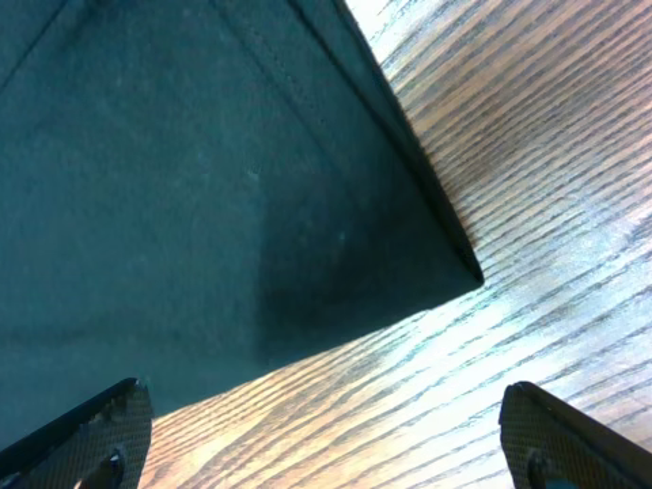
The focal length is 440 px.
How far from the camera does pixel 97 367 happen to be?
0.194 m

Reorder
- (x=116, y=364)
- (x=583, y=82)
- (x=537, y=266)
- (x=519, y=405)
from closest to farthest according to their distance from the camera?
(x=519, y=405), (x=583, y=82), (x=537, y=266), (x=116, y=364)

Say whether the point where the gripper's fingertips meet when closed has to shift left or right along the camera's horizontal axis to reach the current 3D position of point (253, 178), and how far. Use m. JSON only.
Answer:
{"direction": "left", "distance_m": 0.023}

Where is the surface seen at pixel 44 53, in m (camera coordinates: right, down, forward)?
(-0.091, -0.061, 0.140)

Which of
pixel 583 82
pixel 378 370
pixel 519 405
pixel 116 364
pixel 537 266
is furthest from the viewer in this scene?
pixel 116 364

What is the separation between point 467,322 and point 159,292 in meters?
0.115

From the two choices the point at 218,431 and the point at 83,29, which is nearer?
the point at 83,29

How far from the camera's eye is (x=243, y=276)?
0.527 feet

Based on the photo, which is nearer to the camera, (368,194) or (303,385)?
(368,194)

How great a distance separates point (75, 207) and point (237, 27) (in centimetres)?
9.1

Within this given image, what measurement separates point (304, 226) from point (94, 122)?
7.9cm

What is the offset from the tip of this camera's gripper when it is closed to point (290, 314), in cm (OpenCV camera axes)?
(-1.3, -0.9, 6.9)

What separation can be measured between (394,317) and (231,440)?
102 millimetres

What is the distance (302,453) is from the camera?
19.4 centimetres

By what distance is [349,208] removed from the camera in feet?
0.468

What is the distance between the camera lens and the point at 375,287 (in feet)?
0.500

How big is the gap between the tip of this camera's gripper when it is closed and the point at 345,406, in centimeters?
9.0

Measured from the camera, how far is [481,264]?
14.3 centimetres

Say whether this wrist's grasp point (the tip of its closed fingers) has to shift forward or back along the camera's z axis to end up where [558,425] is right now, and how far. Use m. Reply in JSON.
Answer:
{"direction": "back", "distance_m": 0.022}

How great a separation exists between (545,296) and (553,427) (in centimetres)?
7.8

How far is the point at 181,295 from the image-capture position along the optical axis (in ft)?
0.556

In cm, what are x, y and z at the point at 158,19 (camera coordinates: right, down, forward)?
(-5.0, -6.7, 12.9)

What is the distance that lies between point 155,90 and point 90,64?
2.3cm

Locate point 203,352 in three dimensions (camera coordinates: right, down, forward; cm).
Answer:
(-5.0, 4.4, 17.9)

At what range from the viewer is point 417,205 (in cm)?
13.8

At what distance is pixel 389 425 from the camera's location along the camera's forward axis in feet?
0.586
